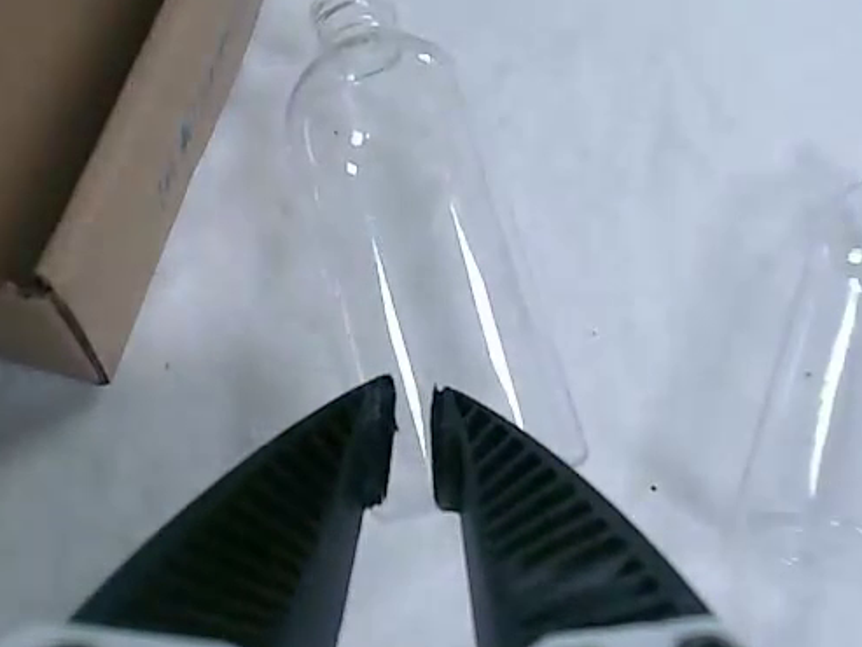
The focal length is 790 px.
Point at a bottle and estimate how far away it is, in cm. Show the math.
Location: (429, 287)
Edge pixels: (326, 270), (498, 217)
Span in the image = √((498 - 326)² + (270 - 217)²) = 180 px
True span ≈ 4.6 cm
Distance = focal length · true span / span in the image = 790 · 4.6 / 180 = 20.2 cm
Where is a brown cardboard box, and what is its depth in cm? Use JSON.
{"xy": [67, 25], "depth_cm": 18.4}
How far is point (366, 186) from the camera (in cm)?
19.3
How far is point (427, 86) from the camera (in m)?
0.206
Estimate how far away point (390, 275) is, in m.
0.188
